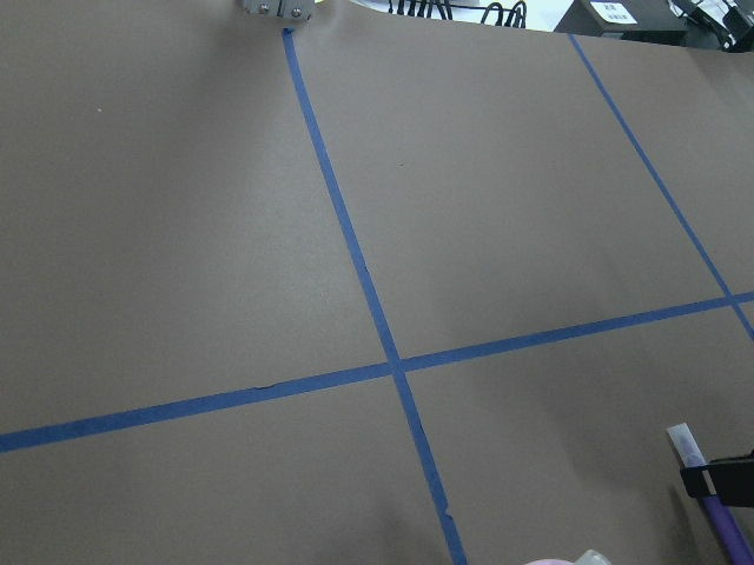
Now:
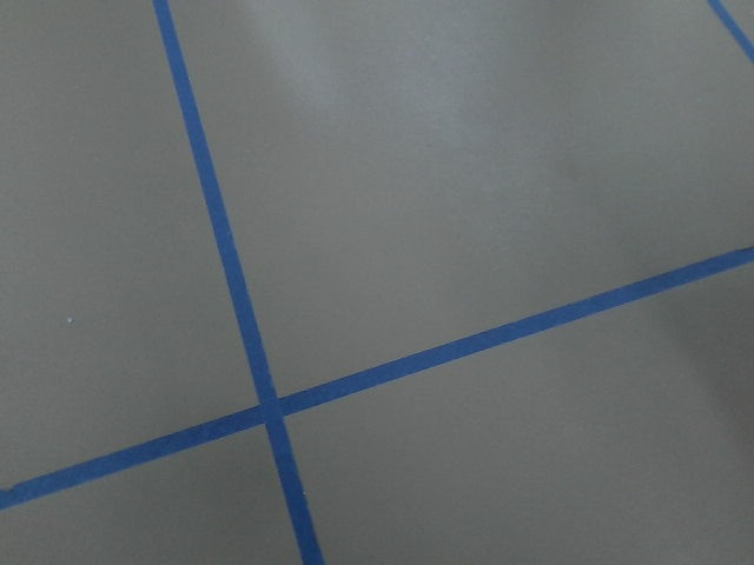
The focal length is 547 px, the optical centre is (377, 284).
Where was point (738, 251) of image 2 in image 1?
[251, 390]
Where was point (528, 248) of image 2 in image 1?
[27, 365]
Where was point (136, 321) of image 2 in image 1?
out of view
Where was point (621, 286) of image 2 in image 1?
[114, 414]
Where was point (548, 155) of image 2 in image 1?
[92, 275]
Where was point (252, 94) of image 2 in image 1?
out of view
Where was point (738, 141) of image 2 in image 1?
[291, 289]
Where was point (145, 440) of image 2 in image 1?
out of view
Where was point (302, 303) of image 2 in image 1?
out of view
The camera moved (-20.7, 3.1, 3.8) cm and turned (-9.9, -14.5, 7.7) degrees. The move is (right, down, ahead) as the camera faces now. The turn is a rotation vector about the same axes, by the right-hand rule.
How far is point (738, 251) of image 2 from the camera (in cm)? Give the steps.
Match in image 1: (251, 390)
Lens distortion: small
With the camera's turn undone = (251, 390) rotated by (9.9, 14.5, -7.7) degrees = (401, 299)
Parallax in x = 401 - 738 = -337 px
Pixels from centre = 401 - 377 = 24 px
Depth = (focal length * move right - pixels from centre * move ahead) / parallax = (547 * (-20.7) - 24 * 3.8) / (-337) = (-11322.9 - 91.2) / (-337) = -11414.1 / (-337) = 33.9 cm
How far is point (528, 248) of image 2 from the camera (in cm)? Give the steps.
Match in image 1: (27, 365)
Lens distortion: small
With the camera's turn undone = (27, 365) rotated by (9.9, 14.5, -7.7) degrees = (207, 298)
Parallax in x = 207 - 528 = -321 px
Pixels from centre = 207 - 377 = -170 px
Depth = (focal length * move right - pixels from centre * move ahead) / parallax = (547 * (-20.7) - (-170) * 3.8) / (-321) = (-11322.9 - (-646)) / (-321) = -10676.9 / (-321) = 33.3 cm
